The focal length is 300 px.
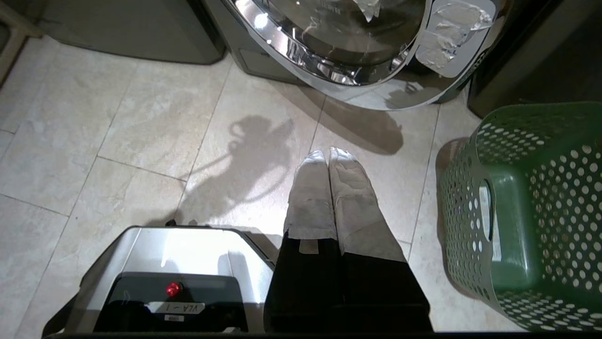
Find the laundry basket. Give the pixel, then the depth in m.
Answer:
(526, 212), 0.808 m

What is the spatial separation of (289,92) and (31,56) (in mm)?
1065

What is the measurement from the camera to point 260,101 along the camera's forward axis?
100.6 centimetres

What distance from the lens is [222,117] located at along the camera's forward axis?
100.9 cm

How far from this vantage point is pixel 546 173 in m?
0.736

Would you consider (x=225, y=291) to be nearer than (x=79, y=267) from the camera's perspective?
Yes

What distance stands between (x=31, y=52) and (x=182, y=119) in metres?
0.748

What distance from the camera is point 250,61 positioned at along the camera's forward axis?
0.932 m

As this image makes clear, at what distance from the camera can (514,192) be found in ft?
2.740

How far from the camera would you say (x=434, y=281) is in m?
0.801

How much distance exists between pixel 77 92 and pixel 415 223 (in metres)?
1.255

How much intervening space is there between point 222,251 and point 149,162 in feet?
1.772

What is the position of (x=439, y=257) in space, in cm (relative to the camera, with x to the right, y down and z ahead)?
(37.5, 23.4, 81.8)

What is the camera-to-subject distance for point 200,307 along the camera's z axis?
60.5 cm

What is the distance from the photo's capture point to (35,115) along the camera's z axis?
1.110 m

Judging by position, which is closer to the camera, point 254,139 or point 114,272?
point 114,272

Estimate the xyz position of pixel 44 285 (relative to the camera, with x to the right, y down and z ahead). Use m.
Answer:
(-0.790, 0.353, 0.932)
